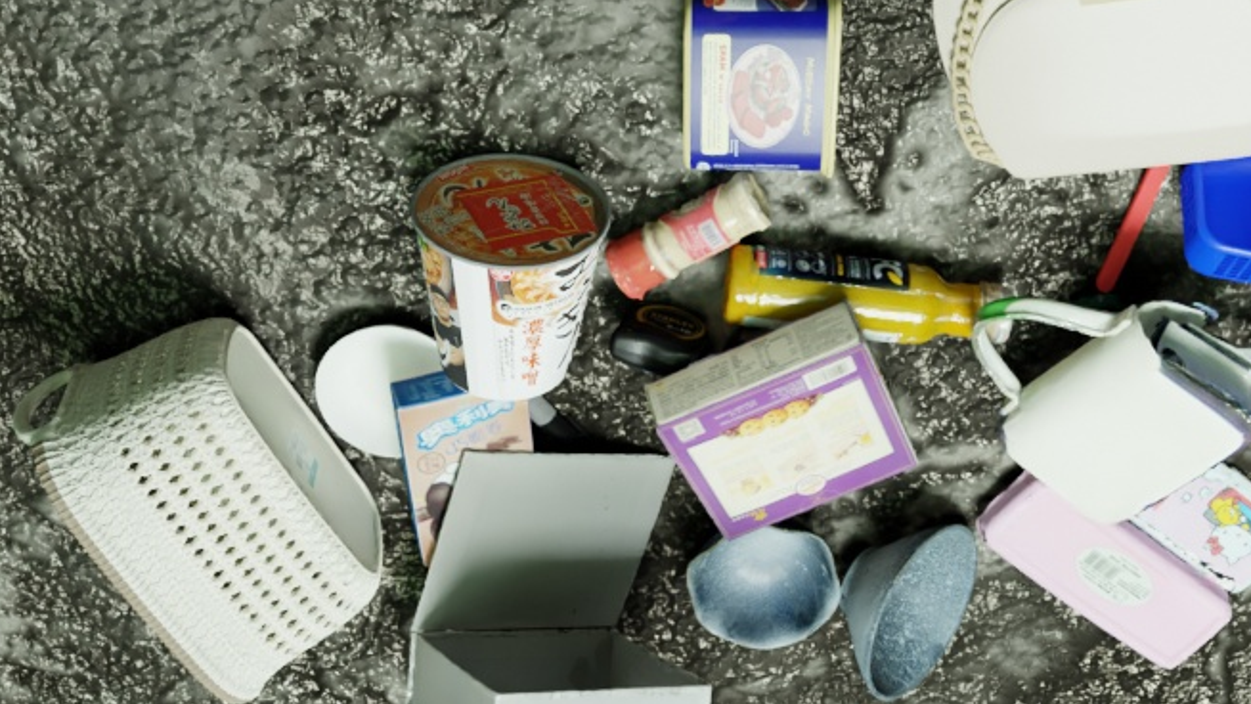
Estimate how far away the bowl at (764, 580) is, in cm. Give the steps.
Edge pixels: (687, 588), (841, 588)
Real span ≈ 11.0 cm
Apparent span = 841 - 687 = 154 px
Focal length ≈ 1760 px
Depth = focal length * real span / apparent span = 1760 * 11.0 / 154 = 125.7 cm
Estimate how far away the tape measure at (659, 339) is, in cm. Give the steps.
Edge pixels: (610, 341), (710, 340)
Real span ≈ 6.7 cm
Apparent span = sqrt((710 - 610)^2 + (341 - 340)^2) = 100 px
Depth = focal length * real span / apparent span = 1760 * 6.7 / 100 = 117.9 cm
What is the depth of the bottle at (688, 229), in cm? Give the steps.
Edge pixels: (612, 278), (764, 192)
Real span ≈ 11.3 cm
Apparent span = sqrt((764 - 612)^2 + (278 - 192)^2) = 175 px
Depth = focal length * real span / apparent span = 1760 * 11.3 / 175 = 113.6 cm
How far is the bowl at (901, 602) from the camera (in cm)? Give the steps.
Edge pixels: (907, 536), (907, 695)
Real span ≈ 11.4 cm
Apparent span = 695 - 536 = 159 px
Depth = focal length * real span / apparent span = 1760 * 11.4 / 159 = 126.2 cm
